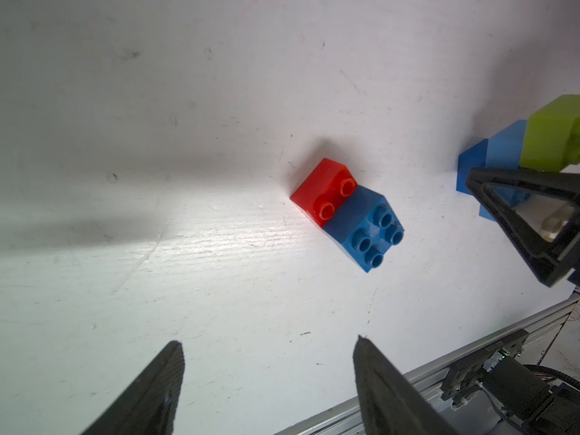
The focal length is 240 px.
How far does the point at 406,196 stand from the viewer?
0.19 m

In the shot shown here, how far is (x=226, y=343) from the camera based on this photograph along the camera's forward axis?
0.539ft

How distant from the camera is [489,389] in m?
0.41

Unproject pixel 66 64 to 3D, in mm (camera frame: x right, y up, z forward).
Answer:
(-80, 51, 80)

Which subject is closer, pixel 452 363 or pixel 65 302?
pixel 65 302

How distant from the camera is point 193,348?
15.3cm

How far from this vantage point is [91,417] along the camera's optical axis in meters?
0.14

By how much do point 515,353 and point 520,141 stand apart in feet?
1.56

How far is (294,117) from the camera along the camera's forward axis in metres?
0.12

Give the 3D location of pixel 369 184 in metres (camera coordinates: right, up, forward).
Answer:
(0.052, 0.021, 0.166)

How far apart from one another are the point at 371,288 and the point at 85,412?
0.695 ft

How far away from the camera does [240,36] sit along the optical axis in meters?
0.10

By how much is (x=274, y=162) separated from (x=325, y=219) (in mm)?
40

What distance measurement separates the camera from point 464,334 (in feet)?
1.16

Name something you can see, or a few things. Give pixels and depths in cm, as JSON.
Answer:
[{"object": "lime green brick", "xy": [559, 135], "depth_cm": 15.0}, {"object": "table", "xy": [114, 263], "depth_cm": 11.2}, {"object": "joined red brick", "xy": [322, 190], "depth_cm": 13.0}]

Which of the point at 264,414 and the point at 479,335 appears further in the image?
the point at 479,335

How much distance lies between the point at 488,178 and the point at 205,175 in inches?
7.18

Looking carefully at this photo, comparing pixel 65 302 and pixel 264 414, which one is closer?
pixel 65 302
